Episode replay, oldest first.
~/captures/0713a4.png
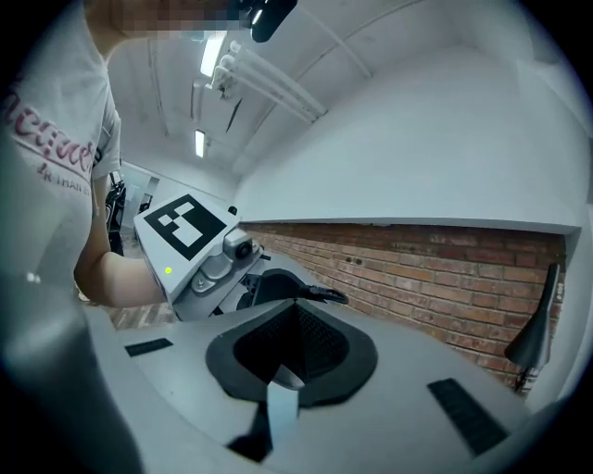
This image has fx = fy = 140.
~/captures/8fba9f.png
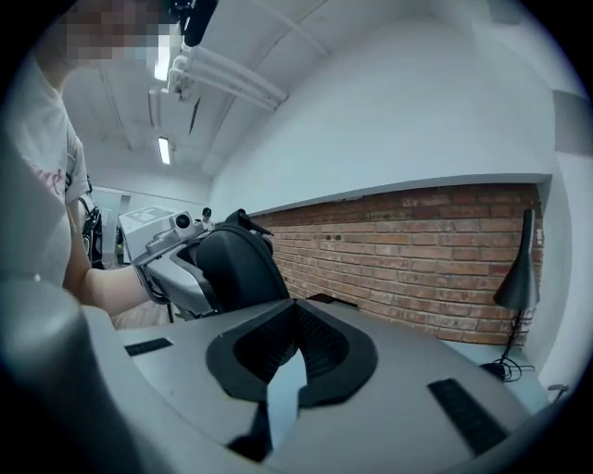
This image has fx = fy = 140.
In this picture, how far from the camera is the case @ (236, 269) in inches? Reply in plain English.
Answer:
In this image, the depth of the case @ (236, 269) is roughly 3.5 inches.
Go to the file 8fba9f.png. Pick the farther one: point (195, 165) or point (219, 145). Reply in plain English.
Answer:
Of point (195, 165) and point (219, 145), the more distant from the viewpoint is point (195, 165).
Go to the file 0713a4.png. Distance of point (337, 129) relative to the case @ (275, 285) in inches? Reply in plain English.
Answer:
A straight line from the case @ (275, 285) to point (337, 129) would be 64.1 inches long.
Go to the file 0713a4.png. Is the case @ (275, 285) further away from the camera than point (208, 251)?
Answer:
Yep.
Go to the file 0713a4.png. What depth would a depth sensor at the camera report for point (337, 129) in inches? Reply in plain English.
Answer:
The camera's distance to point (337, 129) comes out to 47.9 inches.
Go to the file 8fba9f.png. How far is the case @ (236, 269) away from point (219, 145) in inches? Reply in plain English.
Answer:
The segment joining the case @ (236, 269) and point (219, 145) has a length of 156.4 inches.
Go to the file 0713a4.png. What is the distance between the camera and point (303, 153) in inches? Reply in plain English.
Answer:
Point (303, 153) appears at a camera distance of 64.4 inches.
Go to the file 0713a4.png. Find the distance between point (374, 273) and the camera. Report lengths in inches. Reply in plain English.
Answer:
The camera depth at point (374, 273) is 27.7 inches.
